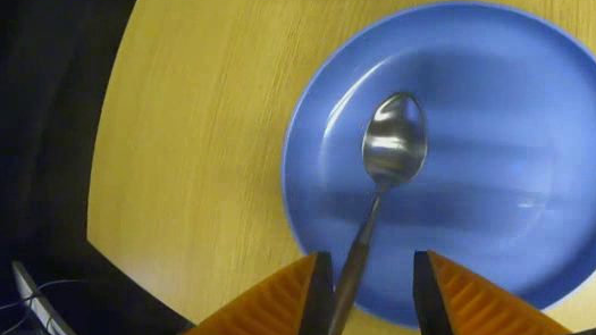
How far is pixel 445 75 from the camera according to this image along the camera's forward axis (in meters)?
0.205

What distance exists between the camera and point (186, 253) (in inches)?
13.43

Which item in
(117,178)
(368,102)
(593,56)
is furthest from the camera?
(117,178)

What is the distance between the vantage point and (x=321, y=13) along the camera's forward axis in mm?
260

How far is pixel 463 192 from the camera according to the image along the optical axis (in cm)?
20.4

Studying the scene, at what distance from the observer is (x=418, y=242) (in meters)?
0.219

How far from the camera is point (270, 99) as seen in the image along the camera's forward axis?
0.285 meters

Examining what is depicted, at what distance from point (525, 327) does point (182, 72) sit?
0.352 m

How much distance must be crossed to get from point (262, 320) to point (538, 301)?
0.156m

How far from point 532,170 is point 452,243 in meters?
0.070

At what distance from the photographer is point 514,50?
0.178 m

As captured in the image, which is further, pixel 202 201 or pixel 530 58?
pixel 202 201

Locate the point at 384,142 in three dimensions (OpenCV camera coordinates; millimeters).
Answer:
(52, -17, 221)

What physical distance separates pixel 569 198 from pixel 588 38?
0.115m

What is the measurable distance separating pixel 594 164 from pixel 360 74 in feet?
0.516

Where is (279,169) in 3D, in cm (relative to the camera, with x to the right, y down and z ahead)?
(-1.4, 0.2, 28.1)

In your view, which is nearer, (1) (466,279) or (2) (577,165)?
(1) (466,279)

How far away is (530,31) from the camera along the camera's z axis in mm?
164

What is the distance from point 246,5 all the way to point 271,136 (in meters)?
0.140

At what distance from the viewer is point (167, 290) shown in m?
0.365

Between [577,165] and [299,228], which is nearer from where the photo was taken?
[577,165]

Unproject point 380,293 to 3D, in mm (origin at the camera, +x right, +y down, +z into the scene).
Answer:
(48, 94, 222)

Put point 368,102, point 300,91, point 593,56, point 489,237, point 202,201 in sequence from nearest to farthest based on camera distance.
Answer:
point 593,56 → point 489,237 → point 368,102 → point 300,91 → point 202,201
